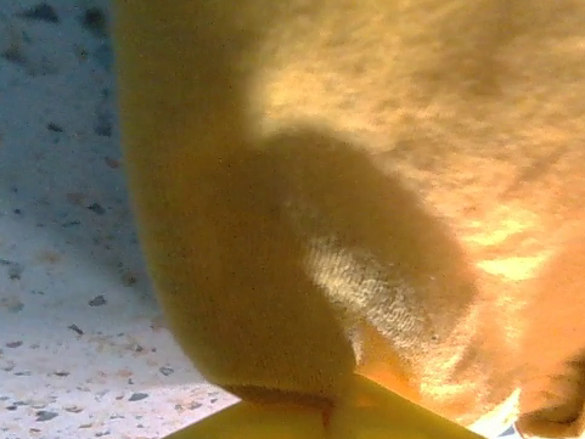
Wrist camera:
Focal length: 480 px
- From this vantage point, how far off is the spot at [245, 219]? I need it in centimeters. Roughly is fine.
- 6 centimeters.
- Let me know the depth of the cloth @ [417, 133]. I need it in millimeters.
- 59 millimeters.
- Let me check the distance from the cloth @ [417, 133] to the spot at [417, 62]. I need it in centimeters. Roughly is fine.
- 1 centimeter.
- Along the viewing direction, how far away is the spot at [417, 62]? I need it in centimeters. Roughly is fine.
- 5 centimeters.
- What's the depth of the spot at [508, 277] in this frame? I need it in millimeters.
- 81 millimeters.
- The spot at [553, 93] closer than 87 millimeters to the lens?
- Yes.
